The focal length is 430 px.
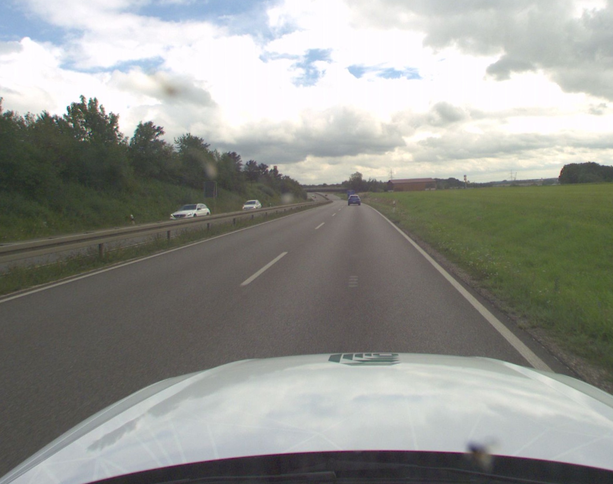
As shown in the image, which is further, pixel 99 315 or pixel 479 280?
pixel 479 280

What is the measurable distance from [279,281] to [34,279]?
16.6 ft

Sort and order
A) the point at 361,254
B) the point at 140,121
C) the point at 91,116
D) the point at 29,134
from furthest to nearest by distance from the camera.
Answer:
the point at 140,121 → the point at 91,116 → the point at 29,134 → the point at 361,254

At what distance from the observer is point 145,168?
56927 millimetres

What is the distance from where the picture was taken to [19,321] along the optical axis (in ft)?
20.3

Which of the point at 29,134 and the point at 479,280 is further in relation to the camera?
the point at 29,134

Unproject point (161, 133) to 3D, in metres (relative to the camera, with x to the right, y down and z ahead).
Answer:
(-18.47, -14.09, 56.92)

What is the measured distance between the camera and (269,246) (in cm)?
1320

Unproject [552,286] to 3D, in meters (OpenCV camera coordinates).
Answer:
(3.58, 0.65, 5.92)

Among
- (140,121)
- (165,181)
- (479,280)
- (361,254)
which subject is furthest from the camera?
(165,181)

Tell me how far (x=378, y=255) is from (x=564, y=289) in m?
5.03

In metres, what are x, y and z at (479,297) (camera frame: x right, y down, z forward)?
(2.51, 0.79, 6.03)

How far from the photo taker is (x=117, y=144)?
43435 mm

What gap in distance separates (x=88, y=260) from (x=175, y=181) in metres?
52.4

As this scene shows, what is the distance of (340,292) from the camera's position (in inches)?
268

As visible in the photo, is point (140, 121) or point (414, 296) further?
point (140, 121)

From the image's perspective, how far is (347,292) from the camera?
6.85 meters

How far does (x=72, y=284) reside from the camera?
8.64 meters

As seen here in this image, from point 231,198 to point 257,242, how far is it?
65.7 meters

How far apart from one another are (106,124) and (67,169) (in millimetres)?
5493

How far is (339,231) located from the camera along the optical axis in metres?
17.3

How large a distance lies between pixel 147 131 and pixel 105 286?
49513 mm

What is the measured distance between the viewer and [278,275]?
840 cm
